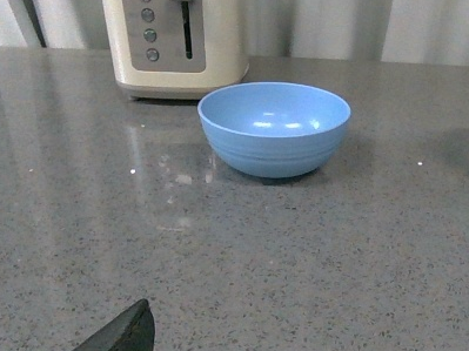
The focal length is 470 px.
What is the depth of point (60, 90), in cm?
59.9
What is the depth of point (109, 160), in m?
0.442
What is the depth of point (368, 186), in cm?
41.9
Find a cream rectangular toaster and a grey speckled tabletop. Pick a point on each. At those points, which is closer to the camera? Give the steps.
Cream rectangular toaster: pixel (169, 13), depth ~ 50.1 cm
Grey speckled tabletop: pixel (301, 284), depth ~ 30.4 cm
Comparison: 30.4 < 50.1
Closer: grey speckled tabletop
